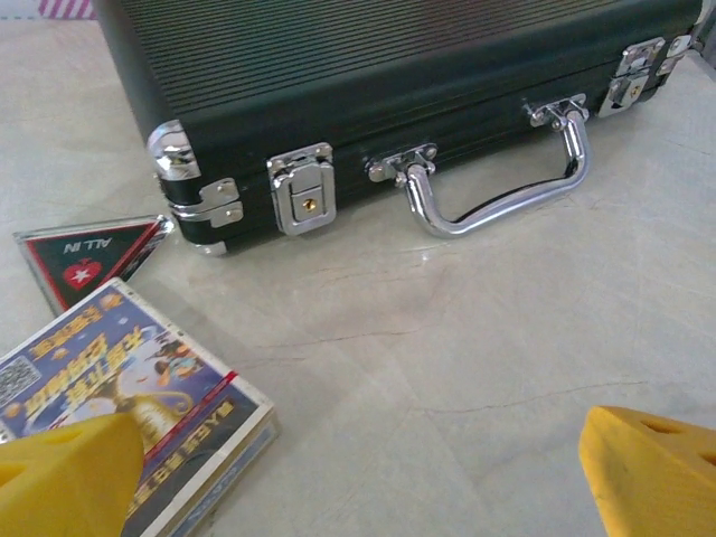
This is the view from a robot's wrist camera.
- fingertip-to-colourful printed card box @ 124,385 distance (inches): 3.6
- lateral correction for the chrome handle @ 498,210 (inches; count left as positive): -2.7
- forward TCP travel left to the latch @ 304,192 (inches): 4.3
- end effector lateral offset to the red-and-black triangle @ 90,252 (inches; count left as positive): 4.7
- the red-and-black triangle @ 90,252 depth (from camera) (inches): 7.7
